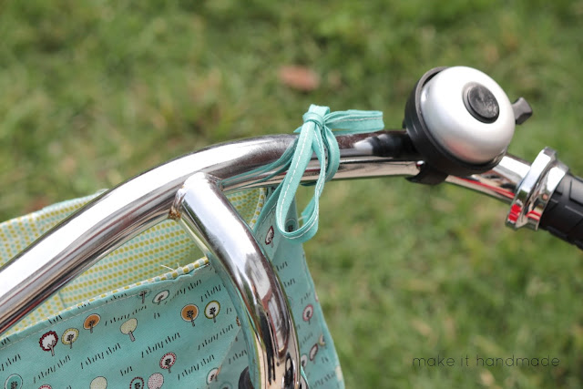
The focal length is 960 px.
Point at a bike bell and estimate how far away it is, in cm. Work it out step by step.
Pixel: (460, 122)
Endpoints: (412, 179), (503, 91)
Apparent size = sqrt((503 - 412)**2 + (179 - 91)**2) = 127 px
Real size ~ 6.6 cm
Distance from the camera = focal length * real size / apparent size = 960 * 6.6 / 127 = 49.9 cm
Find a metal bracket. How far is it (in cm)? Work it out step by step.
Pixel: (536, 190)
Endpoints: (515, 229), (556, 152)
Apparent size = sqrt((556 - 515)**2 + (229 - 152)**2) = 87 px
Real size ~ 4.9 cm
Distance from the camera = focal length * real size / apparent size = 960 * 4.9 / 87 = 54.1 cm
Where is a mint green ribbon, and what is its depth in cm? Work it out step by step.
Pixel: (327, 158)
Endpoints: (280, 231), (351, 109)
Apparent size = sqrt((351 - 280)**2 + (231 - 109)**2) = 141 px
Real size ~ 7.1 cm
Distance from the camera = focal length * real size / apparent size = 960 * 7.1 / 141 = 48.3 cm
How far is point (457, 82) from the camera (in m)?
0.497
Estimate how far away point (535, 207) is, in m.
0.549
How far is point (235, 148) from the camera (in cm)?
45.9
